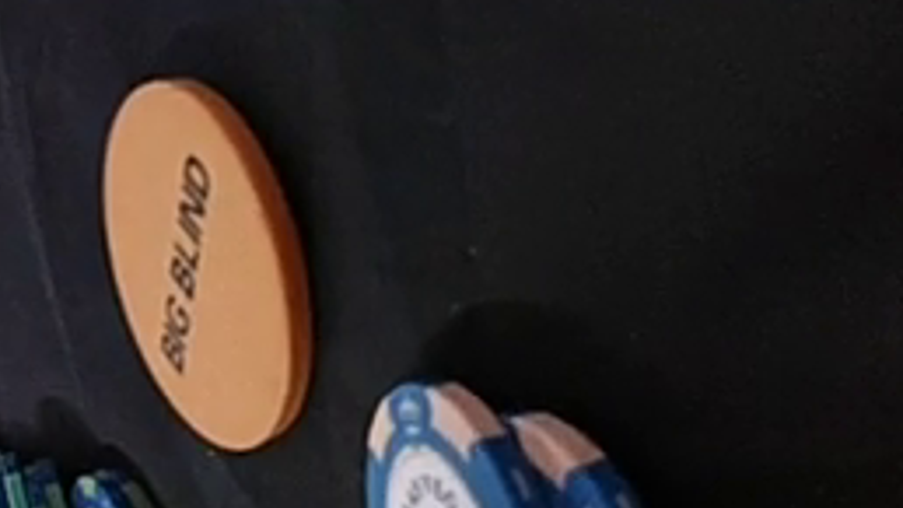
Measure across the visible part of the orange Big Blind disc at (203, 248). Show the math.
Real size ~ 4.7 cm
Endpoints: (162, 83), (253, 447)
Size in pixels = sqrt((253 - 162)**2 + (447 - 83)**2) = 375 px
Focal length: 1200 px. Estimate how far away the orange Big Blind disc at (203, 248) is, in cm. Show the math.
Depth = focal length * real size / size in pixels = 1200 * 4.7 / 375 = 15.0 cm
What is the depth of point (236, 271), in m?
0.140
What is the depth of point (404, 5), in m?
0.109
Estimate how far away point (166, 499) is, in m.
0.181
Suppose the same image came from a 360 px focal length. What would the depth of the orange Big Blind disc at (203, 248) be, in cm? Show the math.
Depth = focal length * real size / size in pixels = 360 * 4.7 / 375 = 4.5 cm
